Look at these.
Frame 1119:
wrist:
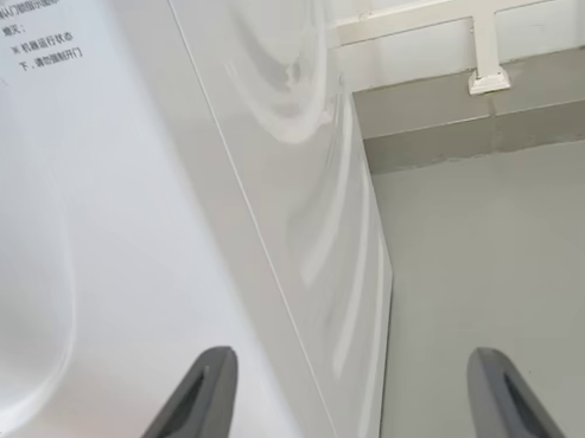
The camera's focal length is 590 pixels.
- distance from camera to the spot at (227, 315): 31.5 centimeters
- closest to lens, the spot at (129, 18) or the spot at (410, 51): the spot at (129, 18)
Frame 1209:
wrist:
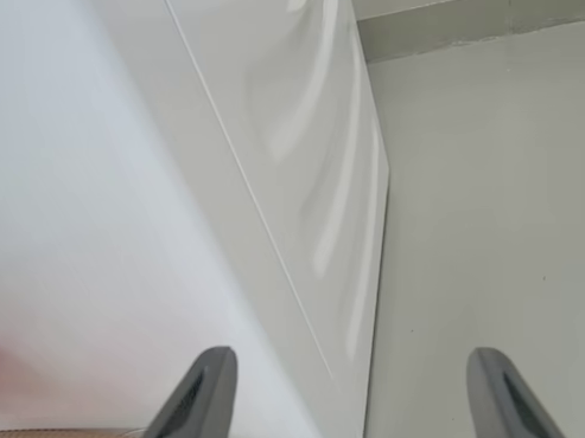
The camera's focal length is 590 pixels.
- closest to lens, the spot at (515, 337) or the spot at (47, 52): the spot at (47, 52)
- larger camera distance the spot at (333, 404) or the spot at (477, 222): the spot at (477, 222)
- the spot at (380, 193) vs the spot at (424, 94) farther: the spot at (424, 94)
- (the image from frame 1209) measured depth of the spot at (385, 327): 57.3 centimeters
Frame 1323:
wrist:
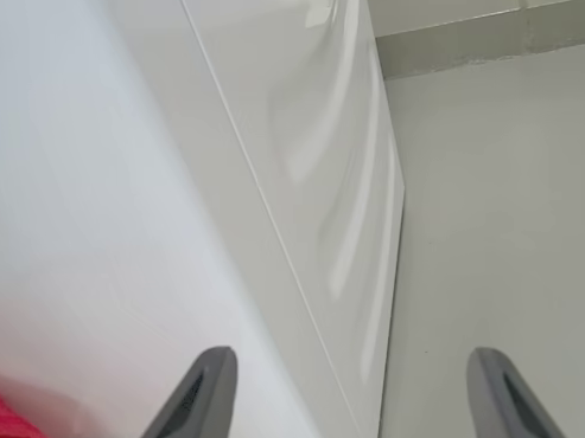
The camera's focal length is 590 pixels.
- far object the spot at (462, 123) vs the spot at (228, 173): the spot at (462, 123)
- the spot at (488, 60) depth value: 100.0 centimeters
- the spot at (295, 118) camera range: 36.4 centimeters
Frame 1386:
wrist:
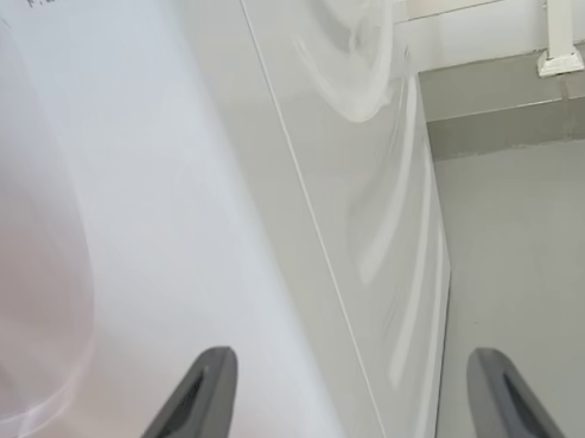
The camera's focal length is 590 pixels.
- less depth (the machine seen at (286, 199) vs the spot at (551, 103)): the machine seen at (286, 199)
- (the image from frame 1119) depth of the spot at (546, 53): 124.6 centimeters
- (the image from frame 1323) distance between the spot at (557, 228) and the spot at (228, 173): 48.9 centimeters
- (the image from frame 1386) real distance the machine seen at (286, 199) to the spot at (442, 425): 40.3 centimeters
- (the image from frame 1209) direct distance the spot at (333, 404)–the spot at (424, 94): 63.8 centimeters
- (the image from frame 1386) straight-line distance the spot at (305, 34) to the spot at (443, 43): 96.7 centimeters
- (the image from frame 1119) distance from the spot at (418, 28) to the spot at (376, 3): 9.8 centimeters
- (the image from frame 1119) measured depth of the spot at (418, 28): 114.5 centimeters
